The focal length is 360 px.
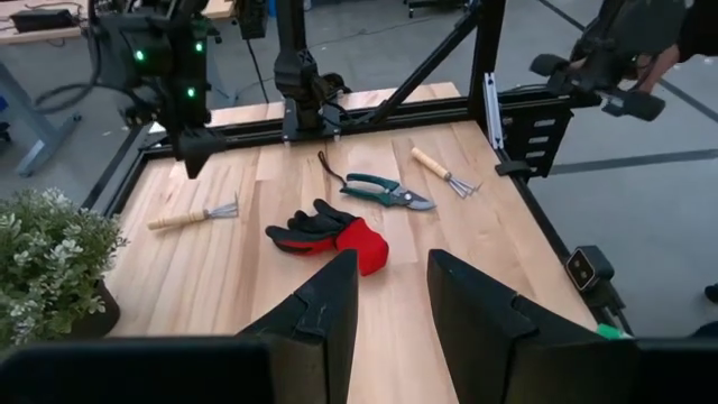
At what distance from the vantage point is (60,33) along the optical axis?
5.749ft

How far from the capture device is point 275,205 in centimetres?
65.4

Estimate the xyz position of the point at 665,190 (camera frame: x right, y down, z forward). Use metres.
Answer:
(1.498, -0.076, 1.771)

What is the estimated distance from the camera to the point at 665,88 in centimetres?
247.4

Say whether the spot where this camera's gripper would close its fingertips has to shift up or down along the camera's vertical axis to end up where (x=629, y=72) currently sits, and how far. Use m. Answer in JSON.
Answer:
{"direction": "up", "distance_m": 0.186}

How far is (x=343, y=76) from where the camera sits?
2.946 m

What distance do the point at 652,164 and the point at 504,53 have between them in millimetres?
1602

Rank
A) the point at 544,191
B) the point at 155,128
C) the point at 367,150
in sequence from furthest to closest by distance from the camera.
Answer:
the point at 544,191 → the point at 155,128 → the point at 367,150

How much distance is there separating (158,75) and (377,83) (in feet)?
8.364

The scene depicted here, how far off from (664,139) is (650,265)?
3.358 ft

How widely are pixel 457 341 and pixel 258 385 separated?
57 millimetres

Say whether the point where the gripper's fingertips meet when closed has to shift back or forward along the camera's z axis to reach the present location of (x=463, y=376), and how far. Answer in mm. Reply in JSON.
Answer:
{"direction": "back", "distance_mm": 30}

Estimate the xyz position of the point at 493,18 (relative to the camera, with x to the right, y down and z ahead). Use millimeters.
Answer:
(239, -340, 656)

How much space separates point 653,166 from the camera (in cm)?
190.4

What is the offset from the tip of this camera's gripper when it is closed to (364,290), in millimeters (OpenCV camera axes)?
(-7, 101, 408)

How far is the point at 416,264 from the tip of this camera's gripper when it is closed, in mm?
445

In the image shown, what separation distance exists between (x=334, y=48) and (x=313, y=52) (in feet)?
0.657

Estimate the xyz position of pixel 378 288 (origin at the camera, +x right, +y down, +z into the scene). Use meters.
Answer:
(0.024, 0.119, 0.517)

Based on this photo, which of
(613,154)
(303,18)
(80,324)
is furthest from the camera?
(613,154)

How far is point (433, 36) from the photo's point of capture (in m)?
3.416

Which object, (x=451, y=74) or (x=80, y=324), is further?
(x=451, y=74)

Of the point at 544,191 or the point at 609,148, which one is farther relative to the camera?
the point at 609,148

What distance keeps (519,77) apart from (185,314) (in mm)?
2885

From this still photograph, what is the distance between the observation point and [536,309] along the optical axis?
68 mm

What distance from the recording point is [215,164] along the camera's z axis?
2.483 feet

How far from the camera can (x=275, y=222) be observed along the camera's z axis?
0.624 metres
